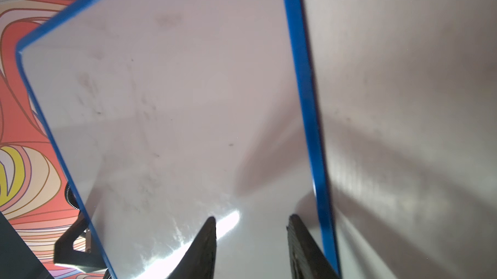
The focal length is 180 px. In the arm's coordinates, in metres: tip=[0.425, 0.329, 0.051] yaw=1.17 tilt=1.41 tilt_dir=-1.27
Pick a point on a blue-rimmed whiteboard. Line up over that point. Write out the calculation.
Blue-rimmed whiteboard: at (157, 70)
Spot straight below the gripper: (316, 211)
Error right in the image: about -0.083 m
Error up in the image: about 0.024 m
Image right, in the arm's axes = (cos(yaw), sin(yaw)) = (cos(1.17), sin(1.17)) = (0.390, 0.921)
Image up, in the arm's axes = (-sin(yaw), cos(yaw)) = (-0.921, 0.390)
Move = error right * image right + error up * image up = -0.083 * (0.390, 0.921) + 0.024 * (-0.921, 0.390) = (-0.054, -0.067) m
Goal = tip + move = (0.425, 0.329) + (-0.054, -0.067) = (0.371, 0.262) m
Length of the move = sqrt((-0.054)^2 + (-0.067)^2) = 0.086 m
Lined up before the move (within 0.02 m)? 0.086 >= 0.02, so no
